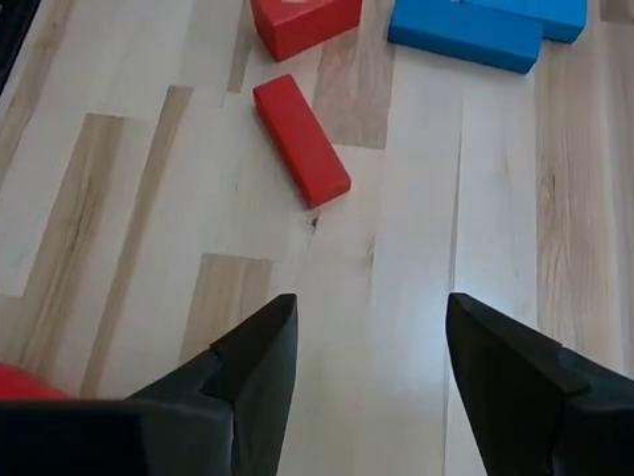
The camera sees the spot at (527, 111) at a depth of 0.252m.
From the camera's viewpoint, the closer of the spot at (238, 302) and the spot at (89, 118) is the spot at (238, 302).
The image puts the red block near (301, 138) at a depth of 0.231m.
